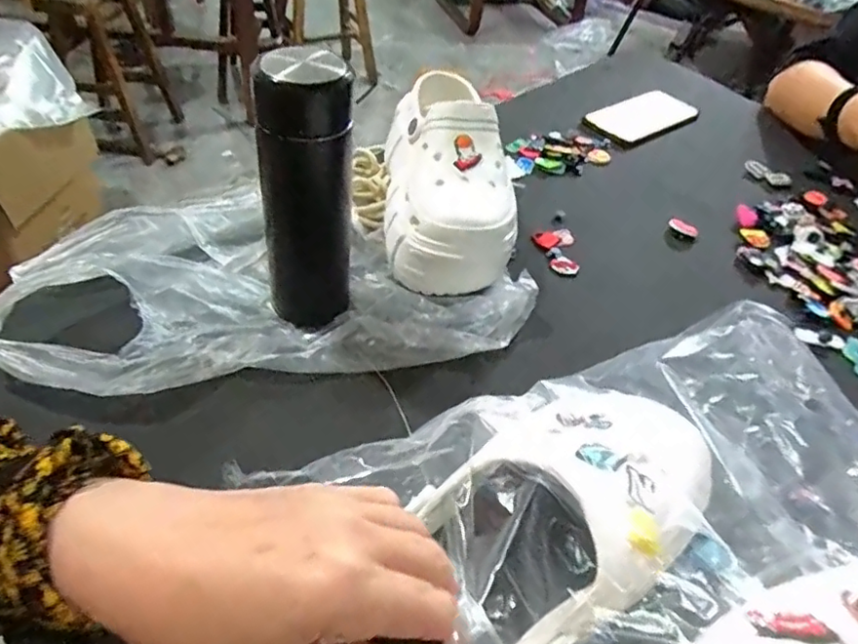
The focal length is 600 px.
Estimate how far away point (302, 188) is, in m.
0.403
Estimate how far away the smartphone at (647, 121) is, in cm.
77.6
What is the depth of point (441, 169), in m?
0.492
